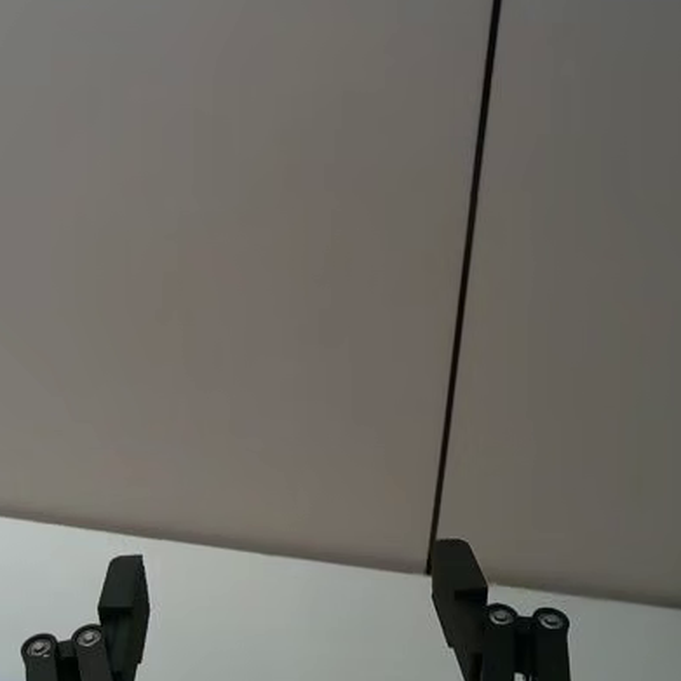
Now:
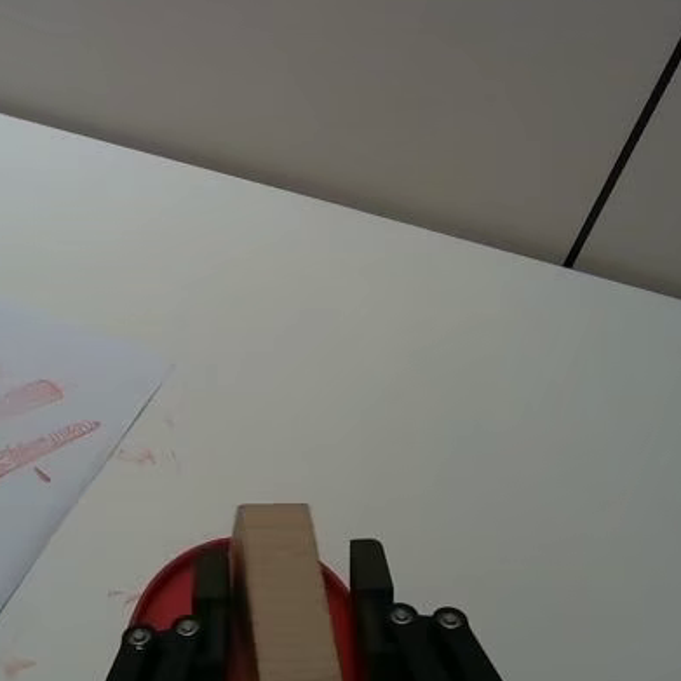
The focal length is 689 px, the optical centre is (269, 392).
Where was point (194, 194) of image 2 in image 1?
[151, 562]
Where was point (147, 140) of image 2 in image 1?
[116, 523]
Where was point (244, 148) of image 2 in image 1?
[185, 522]
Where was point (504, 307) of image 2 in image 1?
[378, 616]
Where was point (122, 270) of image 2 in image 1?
hidden
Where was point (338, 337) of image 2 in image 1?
[258, 662]
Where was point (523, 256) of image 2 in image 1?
[392, 571]
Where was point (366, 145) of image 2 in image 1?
[266, 511]
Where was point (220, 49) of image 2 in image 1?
[158, 466]
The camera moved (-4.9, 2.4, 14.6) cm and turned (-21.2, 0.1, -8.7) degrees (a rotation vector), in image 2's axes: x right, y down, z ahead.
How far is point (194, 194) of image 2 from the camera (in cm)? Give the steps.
Match in image 1: (151, 562)
Lens distortion: small
With the camera's turn undone = (151, 562) rotated by (21.2, -0.1, 8.7) degrees = (147, 285)
Parallax in y = 285 - 194 = 91 px
Pixels from centre = 285 - 392 = -107 px
Depth = (focal length * move down - pixels from centre * move ahead) / parallax = (689 * 2.4 - (-107) * 14.6) / 91 = (1653.6 - (-1562.2)) / 91 = 3215.8 / 91 = 35.3 cm
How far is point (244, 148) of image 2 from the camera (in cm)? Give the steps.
Match in image 1: (185, 522)
Lens distortion: small
With the camera's turn undone = (185, 522) rotated by (21.2, -0.1, 8.7) degrees = (184, 251)
Parallax in y = 251 - 148 = 103 px
Pixels from centre = 251 - 392 = -141 px
Depth = (focal length * move down - pixels from centre * move ahead) / parallax = (689 * 2.4 - (-141) * 14.6) / 103 = (1653.6 - (-2058.6)) / 103 = 3712.2 / 103 = 36.0 cm
